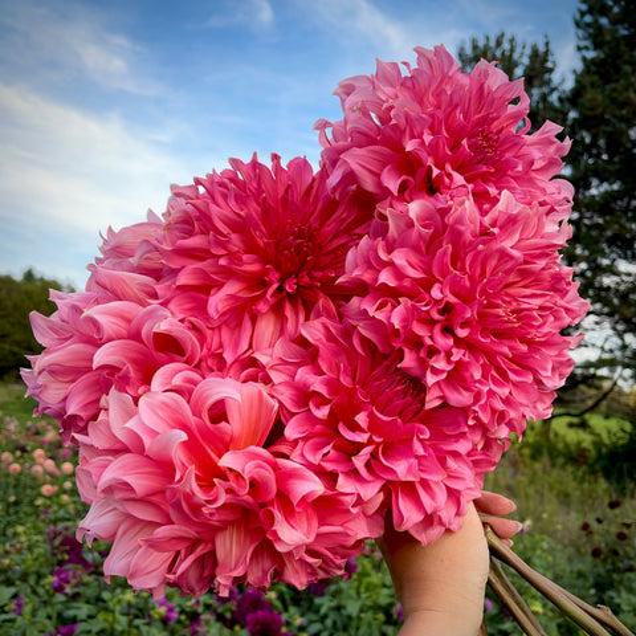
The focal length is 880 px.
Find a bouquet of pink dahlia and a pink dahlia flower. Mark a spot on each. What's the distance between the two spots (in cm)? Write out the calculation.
Bouquet of pink dahlia: at (318, 337), depth ≈ 56.4 cm
Pink dahlia flower: at (210, 493), depth ≈ 52.2 cm
Difference in the image plane ≈ 11.2 cm
Depth difference = 56.4 − 52.2 = 4.2 cm
Total distance = √(difference in the image plane² + depth difference²) = √(11.2² + 4.2²) = 12.0 cm
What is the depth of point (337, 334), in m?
0.567
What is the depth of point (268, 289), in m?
0.588
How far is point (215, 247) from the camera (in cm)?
58.7
